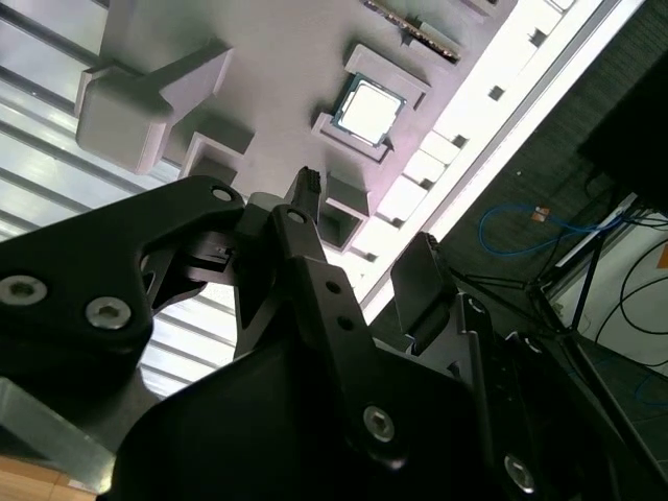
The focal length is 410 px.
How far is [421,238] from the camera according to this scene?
0.509 feet

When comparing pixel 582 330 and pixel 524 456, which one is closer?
pixel 524 456

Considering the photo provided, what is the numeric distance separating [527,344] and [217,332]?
34.5 centimetres

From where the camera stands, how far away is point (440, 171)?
315 mm

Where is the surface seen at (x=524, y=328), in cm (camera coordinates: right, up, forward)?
(71.2, -29.7, 152.6)

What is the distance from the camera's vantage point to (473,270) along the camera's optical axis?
1.42 m

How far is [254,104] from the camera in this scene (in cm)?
28.3

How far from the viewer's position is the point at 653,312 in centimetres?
133.0

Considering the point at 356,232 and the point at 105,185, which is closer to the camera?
the point at 356,232

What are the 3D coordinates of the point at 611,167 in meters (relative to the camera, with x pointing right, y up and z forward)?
(0.744, 0.216, 1.094)

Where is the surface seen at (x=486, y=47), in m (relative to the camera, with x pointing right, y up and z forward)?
(0.098, 0.129, 0.262)

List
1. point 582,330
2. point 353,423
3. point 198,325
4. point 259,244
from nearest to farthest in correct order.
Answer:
1. point 353,423
2. point 259,244
3. point 198,325
4. point 582,330

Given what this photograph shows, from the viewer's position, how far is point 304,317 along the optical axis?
8.2cm

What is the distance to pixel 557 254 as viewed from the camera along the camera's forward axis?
4.501ft

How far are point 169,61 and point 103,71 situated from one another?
4.1cm

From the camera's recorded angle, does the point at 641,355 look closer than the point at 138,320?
No

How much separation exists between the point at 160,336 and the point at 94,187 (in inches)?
6.46

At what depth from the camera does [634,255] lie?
120.5 centimetres

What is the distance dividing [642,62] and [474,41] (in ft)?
3.64

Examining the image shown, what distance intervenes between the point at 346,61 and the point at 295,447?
0.835ft

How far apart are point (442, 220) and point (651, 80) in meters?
1.12

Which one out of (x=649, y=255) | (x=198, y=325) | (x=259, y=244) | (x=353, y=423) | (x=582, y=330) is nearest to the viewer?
(x=353, y=423)

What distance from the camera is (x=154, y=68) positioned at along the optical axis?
271 millimetres
